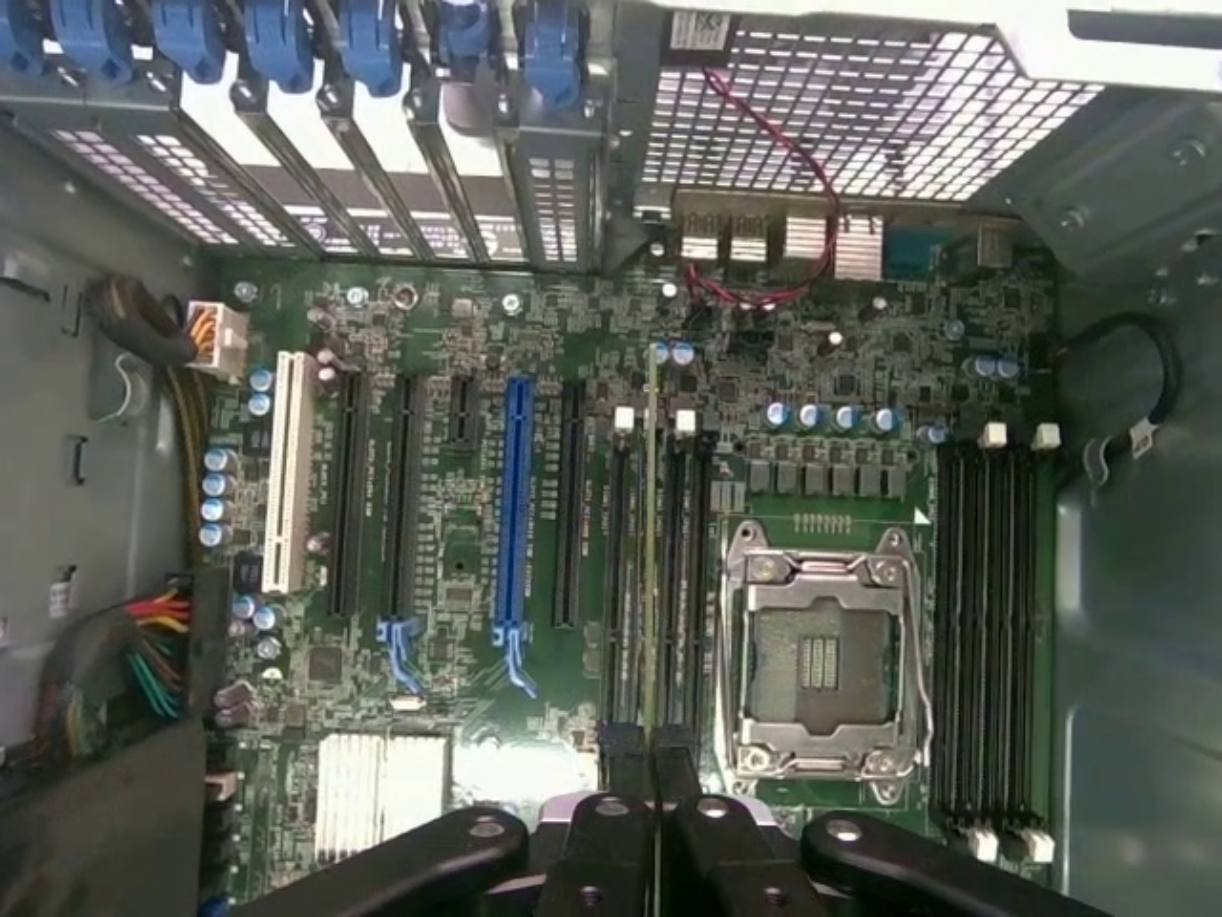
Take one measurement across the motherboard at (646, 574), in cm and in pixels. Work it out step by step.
Physical size ≈ 30.8 cm
Opposite edges: (234, 581), (1049, 569)
Size in the image = √((1049 − 234)² + (581 − 569)²) = 815 px
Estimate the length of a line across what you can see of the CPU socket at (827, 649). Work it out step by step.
Physical size ≈ 8.4 cm
Opposite edges: (820, 776), (833, 551)
Size in the image = √((833 − 820)² + (776 − 551)²) = 225 px
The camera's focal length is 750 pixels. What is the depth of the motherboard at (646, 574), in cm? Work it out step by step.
Distance from the camera = focal length × physical size ÷ size in the image = 750 × 30.8 ÷ 815 = 28.3 cm
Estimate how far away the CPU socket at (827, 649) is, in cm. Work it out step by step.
Distance from the camera = focal length × physical size ÷ size in the image = 750 × 8.4 ÷ 225 = 28.0 cm
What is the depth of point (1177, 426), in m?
0.237
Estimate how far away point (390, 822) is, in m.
0.266
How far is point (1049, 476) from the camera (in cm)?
29.0
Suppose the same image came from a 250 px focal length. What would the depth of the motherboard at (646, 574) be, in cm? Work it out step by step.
Distance from the camera = focal length × physical size ÷ size in the image = 250 × 30.8 ÷ 815 = 9.4 cm
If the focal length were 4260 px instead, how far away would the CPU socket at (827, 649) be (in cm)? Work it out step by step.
Distance from the camera = focal length × physical size ÷ size in the image = 4260 × 8.4 ÷ 225 = 159.0 cm
